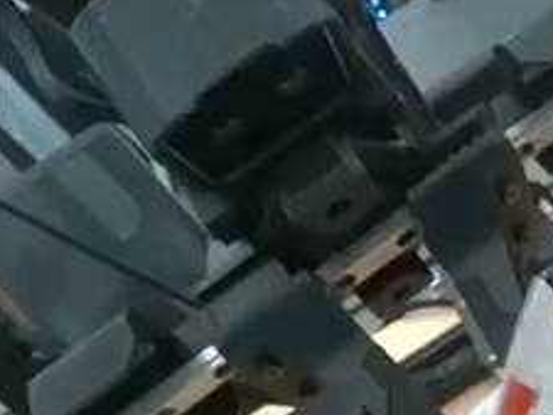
The point at (451, 234) and the point at (106, 222): which one is nearer to the camera?
Answer: The point at (451, 234).
camera distance: the point at (409, 30) less than the point at (369, 222)?
Answer: No.
Which is nearest the camera out of the point at (146, 399) and the point at (129, 180)?
Answer: The point at (146, 399).
What depth does the camera see the point at (101, 52) at? In cm, please.
Answer: 17.9 cm.
Give an estimate of the distance between the point at (106, 222) and the point at (409, 30). In cm, please.
Answer: 111.7 cm.
